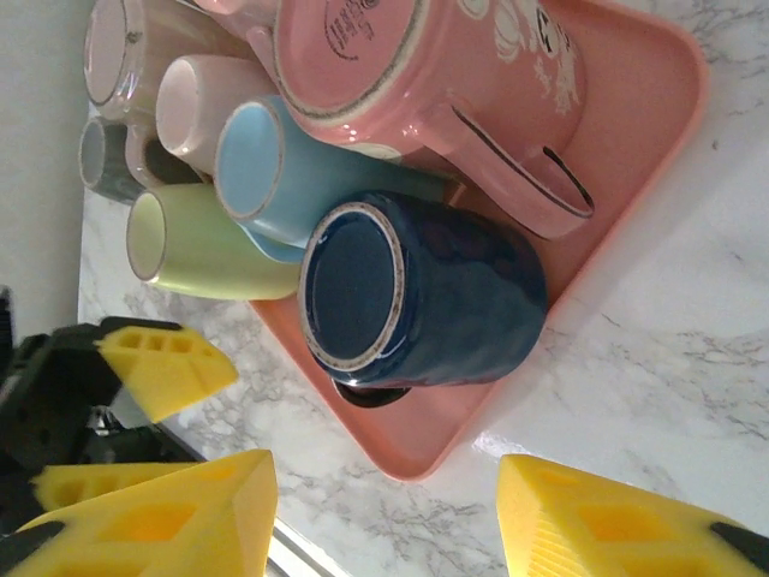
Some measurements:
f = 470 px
**Question:** Is the mug at pixel (188, 249) to the right of the pink tray at pixel (647, 69) or to the left of it, in the image?
[a] left
[b] right
**Answer:** a

**Question:** If we drive the gripper forward 380 mm, do the fingertips stop short of the point where they'd be even with the pink tray at pixel (647, 69)?
[a] No
[b] Yes
**Answer:** a

**Question:** which way does the mug at pixel (188, 249) move in the image to get to the pink tray at pixel (647, 69), up or down?
[a] down
[b] up
**Answer:** b

